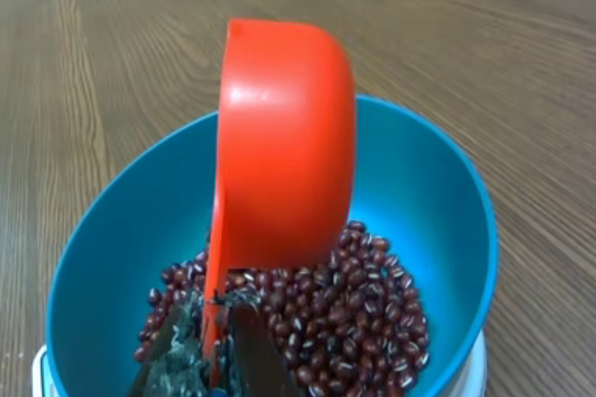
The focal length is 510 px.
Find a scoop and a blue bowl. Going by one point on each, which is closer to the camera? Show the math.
Scoop: pixel (287, 94), depth ≈ 10.3 cm
Blue bowl: pixel (420, 196), depth ≈ 21.2 cm
Depths: 10.3 < 21.2
Answer: scoop
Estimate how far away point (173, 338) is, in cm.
7.6
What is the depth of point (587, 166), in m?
0.283
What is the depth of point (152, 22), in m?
0.647
